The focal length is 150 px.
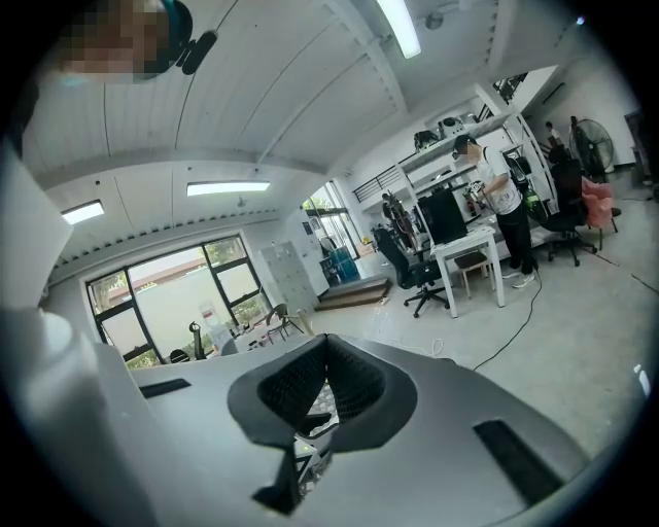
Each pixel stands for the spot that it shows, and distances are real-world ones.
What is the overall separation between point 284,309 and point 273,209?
8.758 ft

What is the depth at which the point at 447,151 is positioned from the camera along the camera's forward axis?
1772mm

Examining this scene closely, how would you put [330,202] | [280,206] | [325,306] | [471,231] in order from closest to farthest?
[471,231], [325,306], [280,206], [330,202]

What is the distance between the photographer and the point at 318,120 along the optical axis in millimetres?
1708

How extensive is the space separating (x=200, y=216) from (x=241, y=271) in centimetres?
148.1

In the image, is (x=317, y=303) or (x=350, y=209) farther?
(x=350, y=209)

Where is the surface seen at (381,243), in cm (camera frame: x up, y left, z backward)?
(20.4, -62.5, -183.2)

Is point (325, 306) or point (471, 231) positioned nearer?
point (471, 231)

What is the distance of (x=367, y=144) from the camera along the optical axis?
7.939 feet

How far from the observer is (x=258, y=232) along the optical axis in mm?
3676

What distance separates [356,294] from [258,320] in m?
2.290

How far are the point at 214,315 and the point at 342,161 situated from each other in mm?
3711

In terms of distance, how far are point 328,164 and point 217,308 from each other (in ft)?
12.478

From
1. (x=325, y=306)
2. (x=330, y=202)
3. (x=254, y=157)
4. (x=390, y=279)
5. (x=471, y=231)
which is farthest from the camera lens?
(x=330, y=202)

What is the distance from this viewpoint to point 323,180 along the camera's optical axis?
10.377ft

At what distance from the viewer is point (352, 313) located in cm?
269.0

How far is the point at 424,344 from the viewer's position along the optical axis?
1252mm

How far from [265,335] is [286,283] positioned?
1.163 m

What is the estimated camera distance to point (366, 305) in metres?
2.745

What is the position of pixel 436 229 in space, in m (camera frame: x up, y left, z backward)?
(0.308, -1.043, -1.346)

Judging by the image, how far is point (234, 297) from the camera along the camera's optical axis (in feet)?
10.004

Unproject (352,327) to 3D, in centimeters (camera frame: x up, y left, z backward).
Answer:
(-102.9, -34.3, -224.0)

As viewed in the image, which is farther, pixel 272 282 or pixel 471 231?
pixel 272 282
